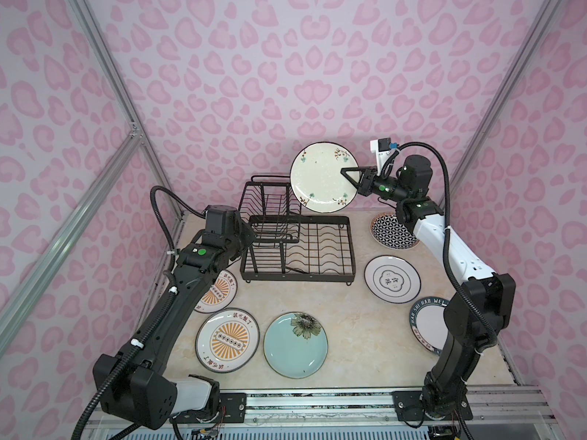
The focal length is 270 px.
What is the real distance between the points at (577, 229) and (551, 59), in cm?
45.6
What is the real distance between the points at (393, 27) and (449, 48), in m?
0.178
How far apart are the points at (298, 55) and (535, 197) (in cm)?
80.3
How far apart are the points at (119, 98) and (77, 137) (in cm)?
22.1
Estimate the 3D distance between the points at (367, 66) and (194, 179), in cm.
75.9
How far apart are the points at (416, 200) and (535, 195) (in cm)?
42.3
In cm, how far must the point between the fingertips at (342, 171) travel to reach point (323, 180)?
5.9
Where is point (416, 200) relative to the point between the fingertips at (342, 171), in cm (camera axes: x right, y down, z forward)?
15.8, 9.8, -11.8
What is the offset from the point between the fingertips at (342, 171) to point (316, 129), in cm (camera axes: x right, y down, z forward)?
-5.6, -19.7, 20.7
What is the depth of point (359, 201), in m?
1.235
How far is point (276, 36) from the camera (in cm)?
77.7
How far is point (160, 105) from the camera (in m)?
0.903
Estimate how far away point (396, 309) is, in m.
0.934
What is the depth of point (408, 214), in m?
0.643
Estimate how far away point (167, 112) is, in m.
0.925
